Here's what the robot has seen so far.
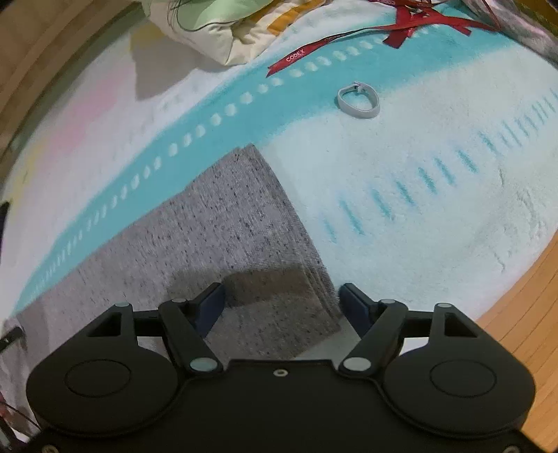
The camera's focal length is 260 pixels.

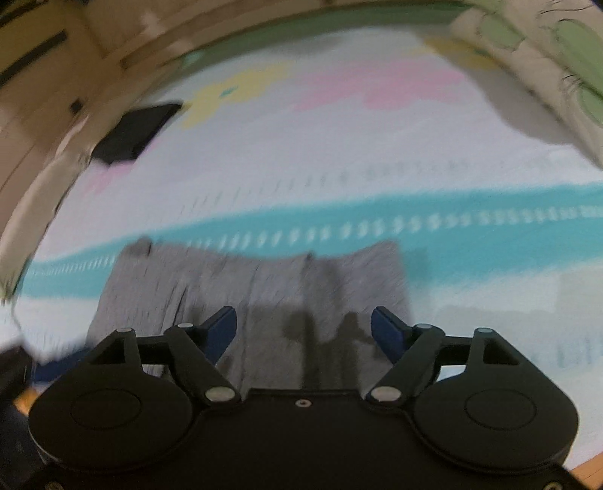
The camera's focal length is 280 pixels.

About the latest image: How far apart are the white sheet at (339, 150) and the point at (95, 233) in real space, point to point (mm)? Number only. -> 466
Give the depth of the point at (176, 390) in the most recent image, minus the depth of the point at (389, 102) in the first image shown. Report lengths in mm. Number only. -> -124
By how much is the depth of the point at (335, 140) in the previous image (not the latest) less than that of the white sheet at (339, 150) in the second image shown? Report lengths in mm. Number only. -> 158
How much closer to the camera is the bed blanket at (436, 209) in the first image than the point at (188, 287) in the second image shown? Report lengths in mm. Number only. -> 122
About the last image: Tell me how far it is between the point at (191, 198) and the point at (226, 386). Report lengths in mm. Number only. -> 372
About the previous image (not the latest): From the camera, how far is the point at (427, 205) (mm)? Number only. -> 154
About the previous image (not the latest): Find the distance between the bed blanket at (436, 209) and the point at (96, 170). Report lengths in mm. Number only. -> 391
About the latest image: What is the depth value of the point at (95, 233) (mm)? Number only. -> 429
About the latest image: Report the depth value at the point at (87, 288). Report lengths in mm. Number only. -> 347
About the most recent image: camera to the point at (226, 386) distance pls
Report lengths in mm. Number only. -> 62
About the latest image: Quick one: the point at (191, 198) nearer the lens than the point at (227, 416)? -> No.
